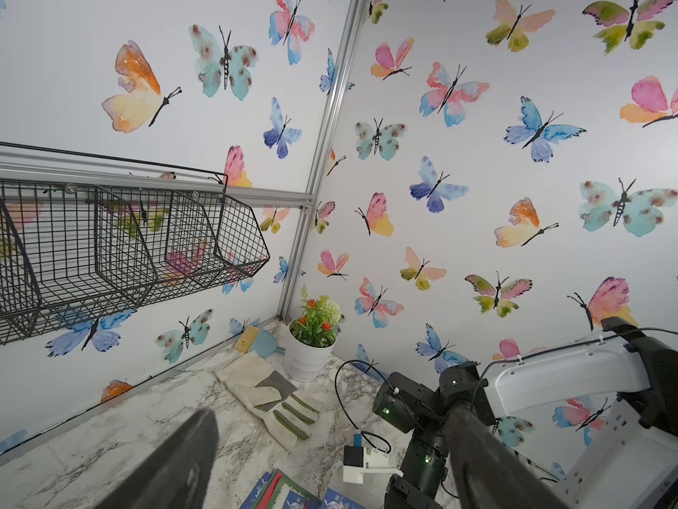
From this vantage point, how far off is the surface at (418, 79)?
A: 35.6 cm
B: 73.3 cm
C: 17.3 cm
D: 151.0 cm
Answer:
B
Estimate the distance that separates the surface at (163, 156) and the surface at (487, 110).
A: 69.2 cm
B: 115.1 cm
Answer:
A
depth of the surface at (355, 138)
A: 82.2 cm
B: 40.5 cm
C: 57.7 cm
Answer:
A
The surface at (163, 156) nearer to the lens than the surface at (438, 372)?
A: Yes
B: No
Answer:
A
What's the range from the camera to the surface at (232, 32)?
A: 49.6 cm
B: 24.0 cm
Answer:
A
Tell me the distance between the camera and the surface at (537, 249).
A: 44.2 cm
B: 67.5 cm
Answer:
B
